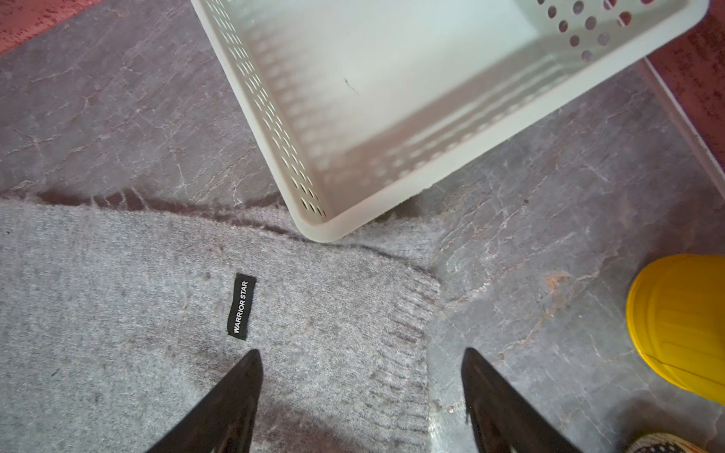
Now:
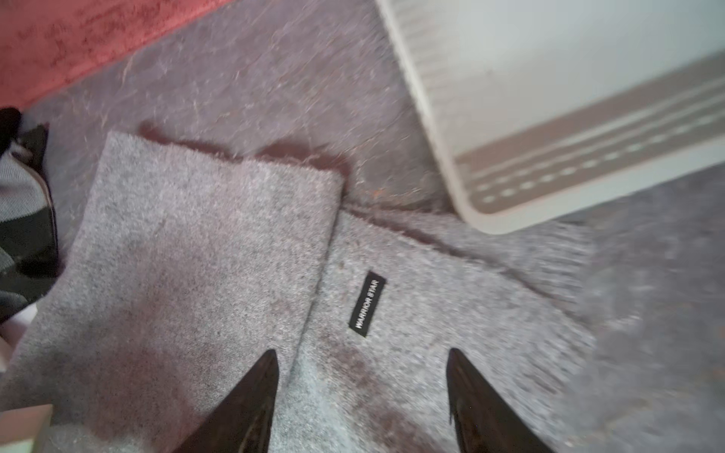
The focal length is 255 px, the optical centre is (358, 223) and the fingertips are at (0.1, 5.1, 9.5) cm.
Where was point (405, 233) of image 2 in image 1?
[264, 228]
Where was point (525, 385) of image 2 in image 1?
[390, 342]
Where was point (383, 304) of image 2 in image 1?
[257, 302]
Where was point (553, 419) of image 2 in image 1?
[418, 365]
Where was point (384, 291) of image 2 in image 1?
[256, 289]
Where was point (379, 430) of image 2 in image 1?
[261, 428]
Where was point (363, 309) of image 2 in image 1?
[238, 312]
